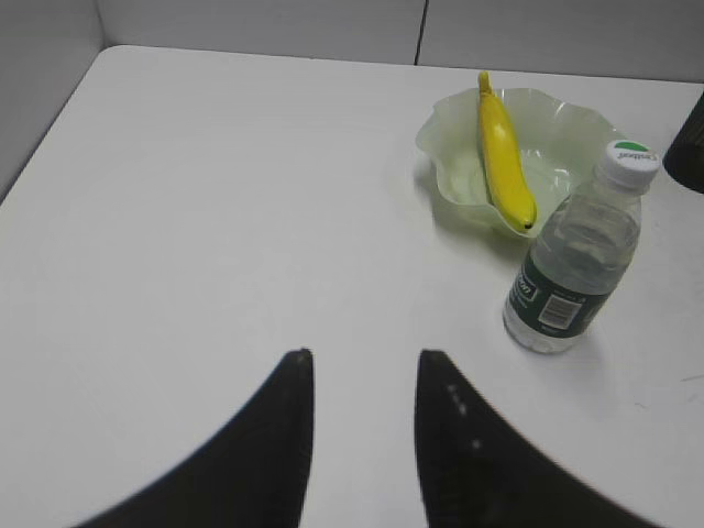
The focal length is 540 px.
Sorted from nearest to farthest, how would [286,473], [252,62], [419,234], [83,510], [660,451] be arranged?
[286,473] < [83,510] < [660,451] < [419,234] < [252,62]

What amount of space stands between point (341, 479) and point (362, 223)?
0.228 metres

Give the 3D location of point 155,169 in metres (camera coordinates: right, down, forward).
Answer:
(-0.190, -0.072, 0.525)

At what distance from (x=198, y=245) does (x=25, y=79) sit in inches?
9.37

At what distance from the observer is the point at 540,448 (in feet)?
1.189

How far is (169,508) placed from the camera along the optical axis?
0.064 m

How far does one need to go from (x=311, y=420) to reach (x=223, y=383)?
0.283 metres

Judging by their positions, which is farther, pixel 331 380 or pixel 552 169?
pixel 552 169

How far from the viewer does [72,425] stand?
349mm

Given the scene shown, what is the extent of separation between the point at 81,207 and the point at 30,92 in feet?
0.443

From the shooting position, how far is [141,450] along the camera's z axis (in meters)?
0.342

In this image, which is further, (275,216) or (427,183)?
(427,183)

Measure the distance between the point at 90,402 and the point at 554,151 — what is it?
48.3 centimetres

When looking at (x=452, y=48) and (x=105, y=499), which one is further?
(x=452, y=48)

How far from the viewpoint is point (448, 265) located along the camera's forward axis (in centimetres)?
46.7

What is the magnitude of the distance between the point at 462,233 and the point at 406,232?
52 millimetres

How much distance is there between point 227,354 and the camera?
0.392 meters

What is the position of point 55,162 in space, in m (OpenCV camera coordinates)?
(-0.283, -0.078, 0.522)

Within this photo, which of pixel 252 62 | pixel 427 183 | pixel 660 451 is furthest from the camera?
pixel 252 62

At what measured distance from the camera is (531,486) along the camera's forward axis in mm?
70

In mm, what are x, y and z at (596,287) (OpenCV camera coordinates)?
(159, 28, 353)

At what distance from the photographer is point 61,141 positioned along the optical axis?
54.4 centimetres

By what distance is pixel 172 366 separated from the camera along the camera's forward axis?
0.382 m
